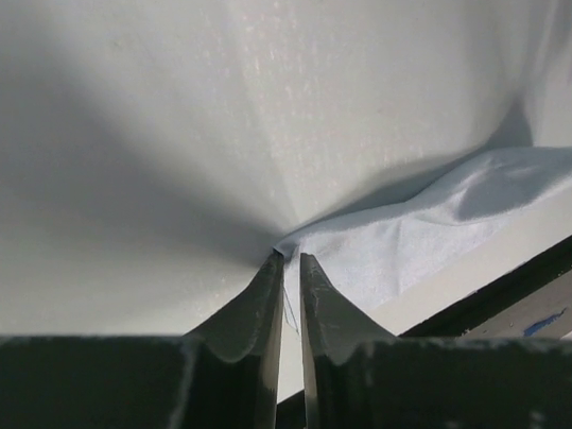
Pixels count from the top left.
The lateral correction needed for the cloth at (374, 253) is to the right.
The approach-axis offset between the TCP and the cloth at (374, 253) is 1.5 cm.
